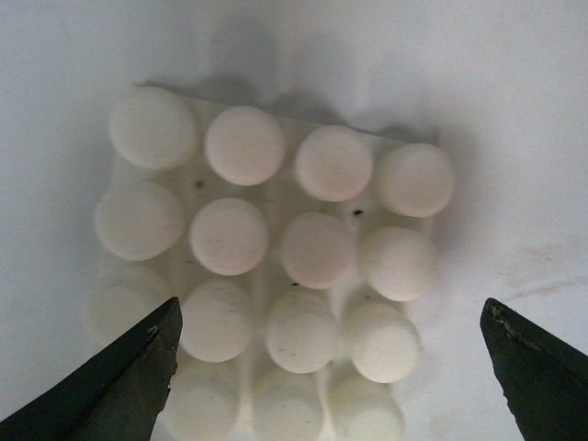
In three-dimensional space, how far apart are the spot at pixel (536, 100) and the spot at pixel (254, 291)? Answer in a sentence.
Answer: As the crow flies, the spot at pixel (536, 100) to the spot at pixel (254, 291) is 152 mm.
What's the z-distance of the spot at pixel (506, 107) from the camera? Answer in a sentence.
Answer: Measured from the camera, the spot at pixel (506, 107) is 163 mm away.
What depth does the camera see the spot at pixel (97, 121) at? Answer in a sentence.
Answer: From where the picture was taken, the spot at pixel (97, 121) is about 147 mm away.
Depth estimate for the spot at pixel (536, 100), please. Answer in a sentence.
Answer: The spot at pixel (536, 100) appears at a camera distance of 164 mm.
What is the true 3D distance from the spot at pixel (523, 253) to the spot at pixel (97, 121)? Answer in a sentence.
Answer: The direct distance between the spot at pixel (523, 253) and the spot at pixel (97, 121) works out to 195 mm.
